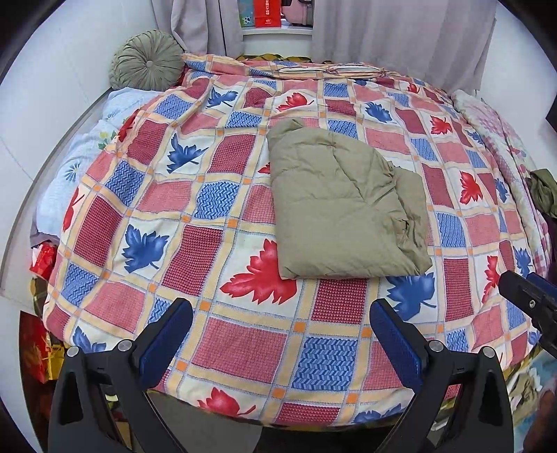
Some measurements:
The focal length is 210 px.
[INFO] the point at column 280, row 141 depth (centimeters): 42
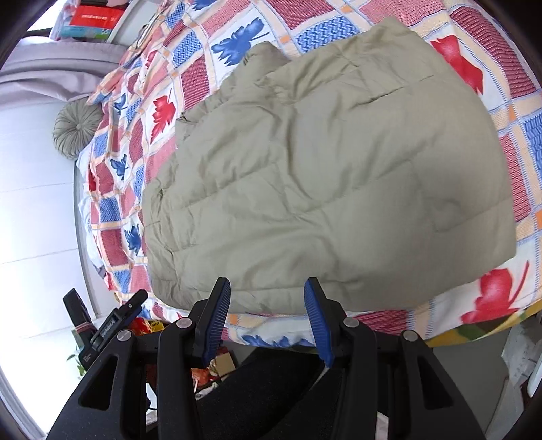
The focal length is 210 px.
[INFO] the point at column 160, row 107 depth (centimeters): 46
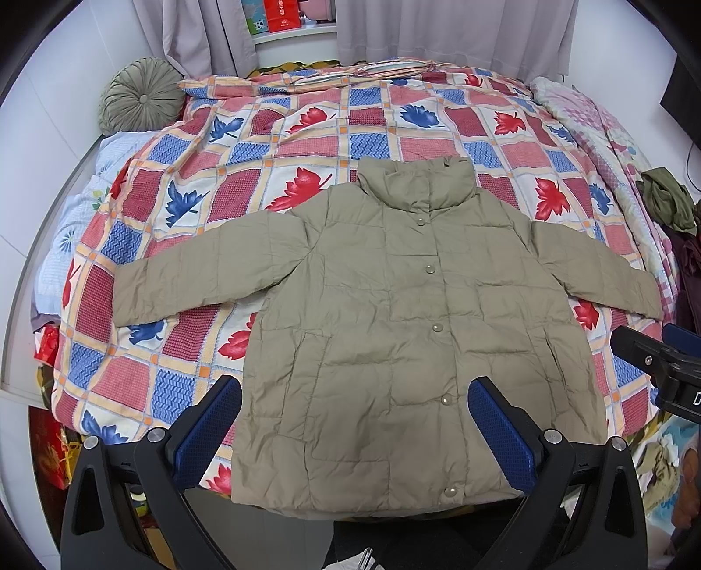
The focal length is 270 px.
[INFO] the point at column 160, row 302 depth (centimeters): 42
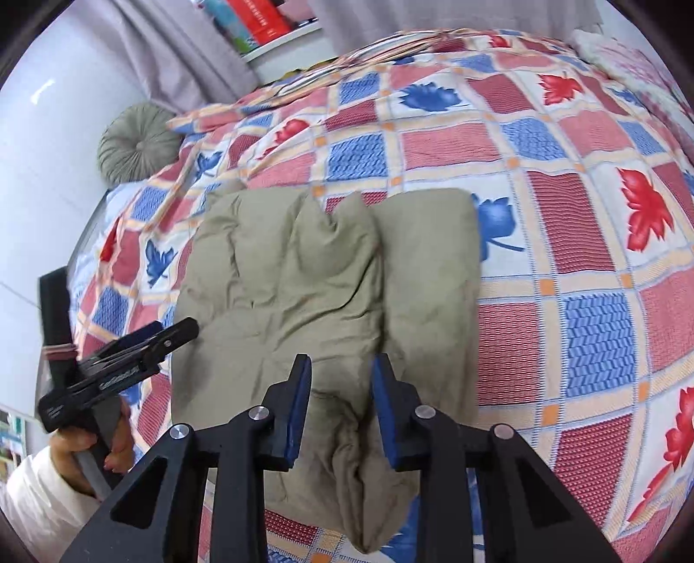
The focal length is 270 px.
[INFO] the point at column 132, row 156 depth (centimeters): 63
